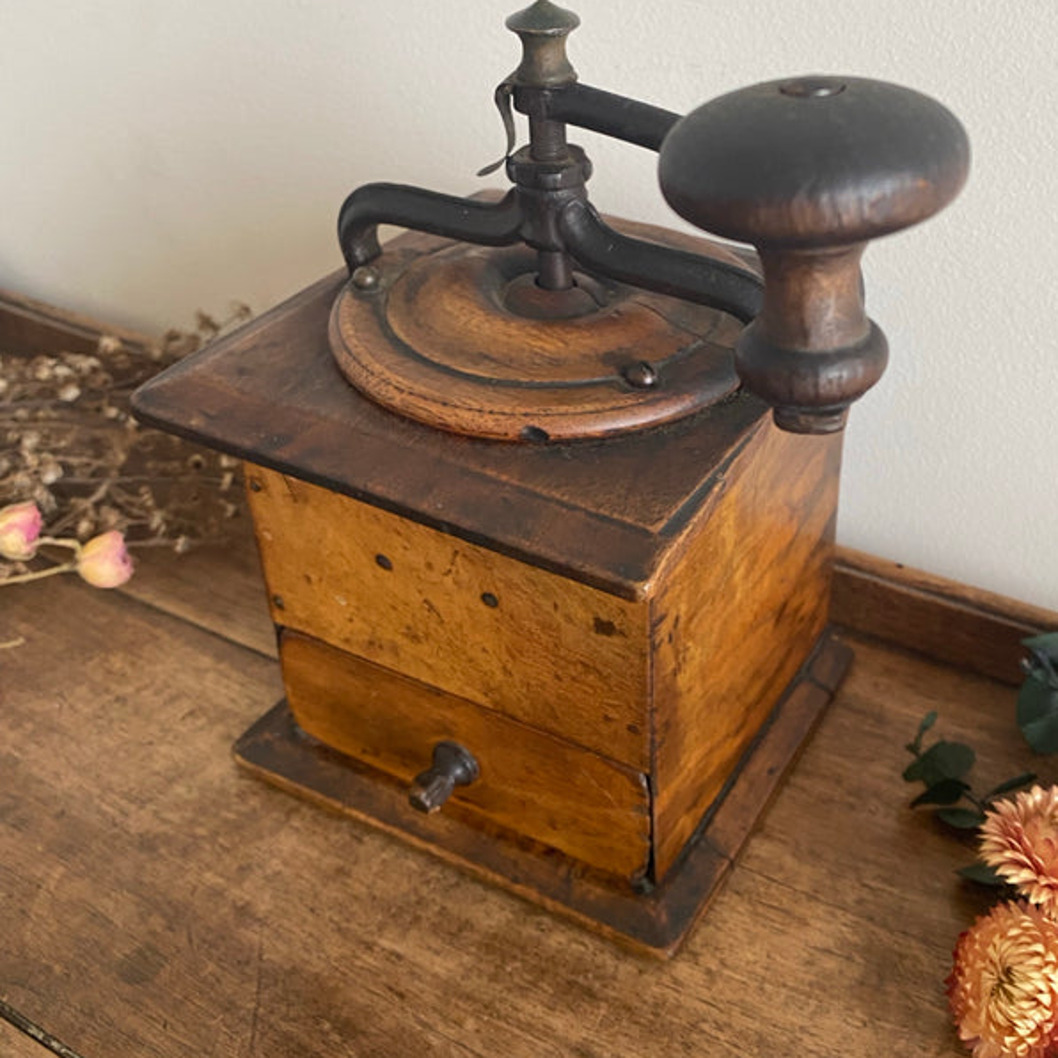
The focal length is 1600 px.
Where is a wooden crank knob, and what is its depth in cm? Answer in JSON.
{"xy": [812, 219], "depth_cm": 30.9}
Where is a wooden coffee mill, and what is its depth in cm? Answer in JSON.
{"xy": [568, 483], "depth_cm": 37.9}
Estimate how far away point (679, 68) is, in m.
0.474
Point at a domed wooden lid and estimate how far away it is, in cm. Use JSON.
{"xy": [528, 347], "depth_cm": 40.8}
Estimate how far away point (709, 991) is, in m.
0.417
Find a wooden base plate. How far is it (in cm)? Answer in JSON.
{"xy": [545, 867], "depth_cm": 43.9}
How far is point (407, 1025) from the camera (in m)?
0.409
